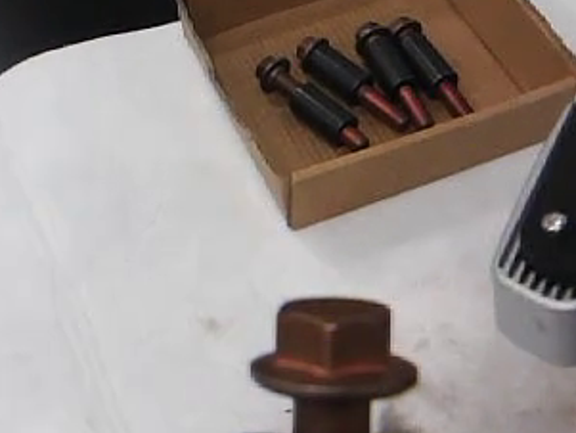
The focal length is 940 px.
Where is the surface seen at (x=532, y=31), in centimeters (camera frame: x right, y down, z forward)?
(12.4, -9.3, 47.9)

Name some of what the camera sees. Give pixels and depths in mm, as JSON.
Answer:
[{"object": "cardboard box", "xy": [370, 60], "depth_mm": 495}, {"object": "copper-coloured bolt", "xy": [332, 380], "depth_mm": 106}]

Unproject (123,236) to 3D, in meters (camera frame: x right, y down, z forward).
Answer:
(-0.077, 0.010, 0.445)

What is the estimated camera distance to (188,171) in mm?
469

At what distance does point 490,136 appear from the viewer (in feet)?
1.476

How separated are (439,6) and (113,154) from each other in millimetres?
203

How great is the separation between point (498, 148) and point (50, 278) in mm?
222

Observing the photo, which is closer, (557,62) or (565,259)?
(565,259)

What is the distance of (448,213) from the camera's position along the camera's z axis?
45.1 centimetres

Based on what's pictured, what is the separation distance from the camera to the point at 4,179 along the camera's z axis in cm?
46.8

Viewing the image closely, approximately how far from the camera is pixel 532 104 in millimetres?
443

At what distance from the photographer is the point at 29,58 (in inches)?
20.57

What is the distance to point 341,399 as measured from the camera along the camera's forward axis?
10.5 cm

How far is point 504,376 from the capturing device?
39.7 centimetres

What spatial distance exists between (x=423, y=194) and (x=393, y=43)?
9.1 cm

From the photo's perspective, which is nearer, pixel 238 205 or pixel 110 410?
pixel 110 410

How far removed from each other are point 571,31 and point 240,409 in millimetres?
287

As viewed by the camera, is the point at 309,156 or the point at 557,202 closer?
the point at 557,202
